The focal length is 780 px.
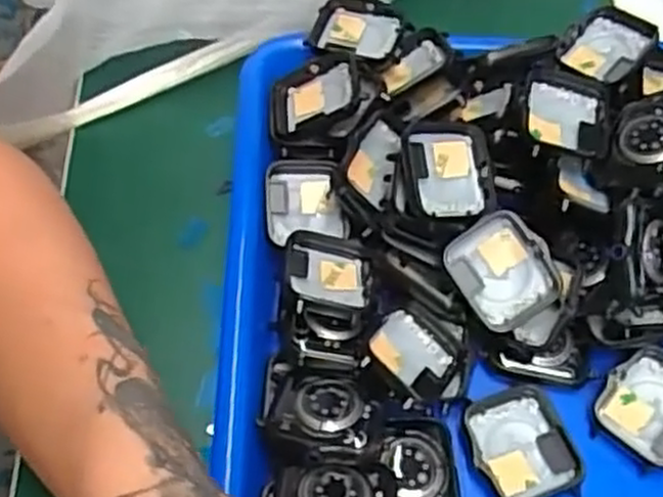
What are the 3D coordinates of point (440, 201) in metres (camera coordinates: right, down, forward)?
(0.045, -0.019, 0.323)

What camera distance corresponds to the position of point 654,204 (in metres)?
0.316

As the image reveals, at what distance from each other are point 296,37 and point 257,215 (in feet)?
0.338

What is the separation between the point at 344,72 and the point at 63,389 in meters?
0.200

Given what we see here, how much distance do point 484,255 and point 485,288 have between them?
0.045 ft

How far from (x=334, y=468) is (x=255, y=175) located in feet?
0.455

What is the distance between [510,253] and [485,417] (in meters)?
0.067

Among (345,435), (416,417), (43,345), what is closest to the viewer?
(43,345)

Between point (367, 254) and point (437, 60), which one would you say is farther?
point (437, 60)

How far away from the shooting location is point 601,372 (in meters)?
0.320

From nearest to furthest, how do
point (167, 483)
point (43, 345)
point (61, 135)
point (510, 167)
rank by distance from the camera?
point (167, 483) < point (43, 345) < point (510, 167) < point (61, 135)

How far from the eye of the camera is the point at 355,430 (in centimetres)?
28.0

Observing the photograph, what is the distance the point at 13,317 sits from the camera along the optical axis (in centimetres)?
26.3

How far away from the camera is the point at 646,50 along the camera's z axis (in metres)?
0.377

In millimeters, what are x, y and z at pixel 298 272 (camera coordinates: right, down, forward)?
(-14, 10, 321)

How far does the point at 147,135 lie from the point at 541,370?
220 mm

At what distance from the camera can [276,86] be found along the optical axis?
373mm

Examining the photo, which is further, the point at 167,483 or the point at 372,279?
the point at 372,279

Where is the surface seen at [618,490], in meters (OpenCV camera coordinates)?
(0.111, 0.093, 0.302)

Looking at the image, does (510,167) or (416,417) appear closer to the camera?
(416,417)

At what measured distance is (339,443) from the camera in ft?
0.909

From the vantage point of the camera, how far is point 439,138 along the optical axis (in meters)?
0.331

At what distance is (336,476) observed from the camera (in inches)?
10.91
